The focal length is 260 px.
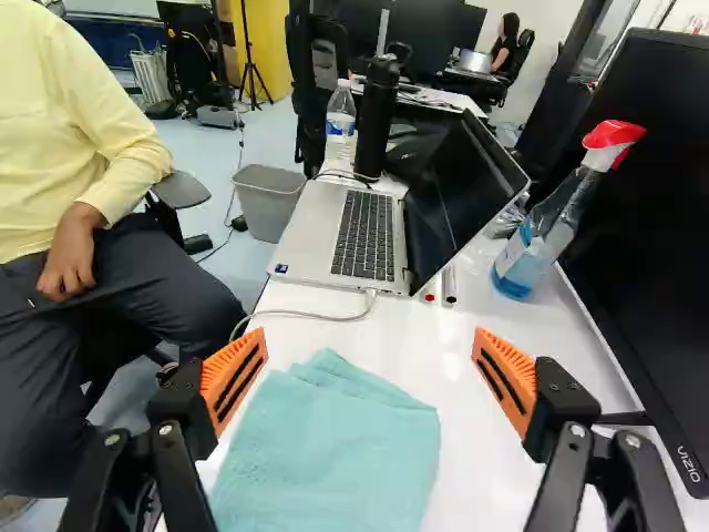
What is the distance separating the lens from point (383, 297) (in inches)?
16.28

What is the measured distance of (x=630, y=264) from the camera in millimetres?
344

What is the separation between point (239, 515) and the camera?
20.3 centimetres

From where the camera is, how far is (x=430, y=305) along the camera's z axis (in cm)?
41.9

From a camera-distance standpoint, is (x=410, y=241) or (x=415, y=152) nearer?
(x=410, y=241)

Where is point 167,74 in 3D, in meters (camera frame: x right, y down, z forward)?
(-1.977, -2.016, 2.594)

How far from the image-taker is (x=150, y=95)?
262.2cm

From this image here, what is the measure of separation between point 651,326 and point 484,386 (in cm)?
20.7

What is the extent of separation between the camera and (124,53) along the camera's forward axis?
315.2 cm

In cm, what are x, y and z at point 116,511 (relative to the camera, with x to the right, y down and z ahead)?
(-8.3, 7.9, 8.5)

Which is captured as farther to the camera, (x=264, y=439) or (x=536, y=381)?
(x=264, y=439)

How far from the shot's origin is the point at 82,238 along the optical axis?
1.628 ft

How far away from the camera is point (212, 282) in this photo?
0.57m

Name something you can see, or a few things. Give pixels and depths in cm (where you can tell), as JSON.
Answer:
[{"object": "monitor", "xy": [654, 244], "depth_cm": 31.6}, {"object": "spray bottle", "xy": [554, 222], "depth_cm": 38.1}, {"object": "open laptop", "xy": [366, 233], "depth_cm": 50.9}, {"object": "towel", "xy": [332, 449], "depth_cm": 24.6}, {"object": "water bottle", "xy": [340, 124]}, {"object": "black bottle", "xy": [377, 116], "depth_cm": 58.2}]

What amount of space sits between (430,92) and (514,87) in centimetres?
298.6

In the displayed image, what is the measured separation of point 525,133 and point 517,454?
3.30 m

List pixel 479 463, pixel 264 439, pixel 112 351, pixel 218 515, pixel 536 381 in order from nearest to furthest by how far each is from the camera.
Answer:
pixel 536 381
pixel 218 515
pixel 264 439
pixel 479 463
pixel 112 351

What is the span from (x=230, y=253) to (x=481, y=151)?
1436mm
